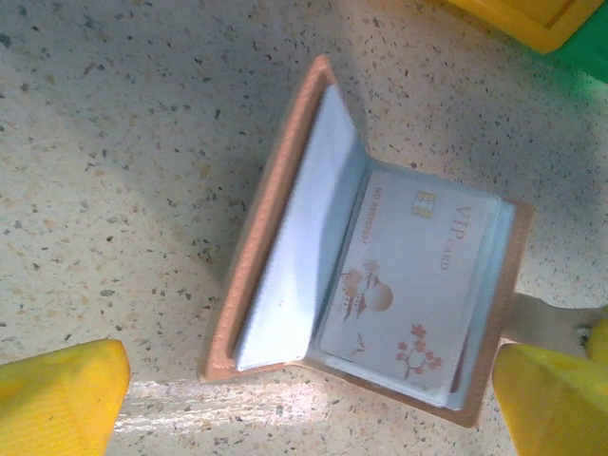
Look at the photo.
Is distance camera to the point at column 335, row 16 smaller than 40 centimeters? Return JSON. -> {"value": true}
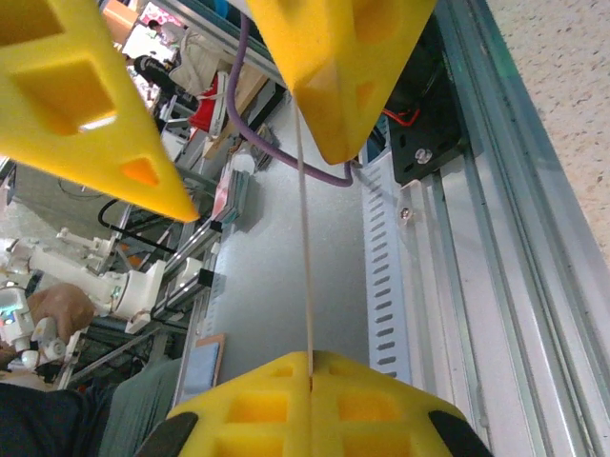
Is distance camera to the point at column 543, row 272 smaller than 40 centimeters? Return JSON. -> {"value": true}
